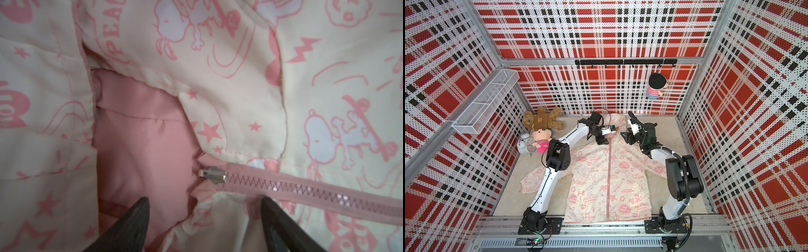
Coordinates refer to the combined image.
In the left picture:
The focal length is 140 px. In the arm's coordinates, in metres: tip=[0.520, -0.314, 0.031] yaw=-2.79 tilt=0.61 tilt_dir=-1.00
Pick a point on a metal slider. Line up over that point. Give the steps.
Metal slider: at (214, 175)
Going straight down, the gripper lands at: (204, 203)
Gap right in the image ≈ 0.007 m
Gap up in the image ≈ 0.017 m
Image right, in the arm's axes = (cos(yaw), sin(yaw)) = (cos(-2.79), sin(-2.79)) = (-0.939, -0.344)
Image up, in the arm's axes = (-sin(yaw), cos(yaw)) = (0.344, -0.939)
Move = gap right × image right + gap up × image up = 0.007 × (-0.939, -0.344) + 0.017 × (0.344, -0.939) = (-0.001, -0.018) m
Target = tip + move = (0.520, -0.314) + (-0.001, -0.018) = (0.519, -0.332) m
Length of the move = √((-0.001)² + (-0.018)²) = 0.018 m
Already lined up (within 0.02 m)? 0.018 < 0.02, so yes
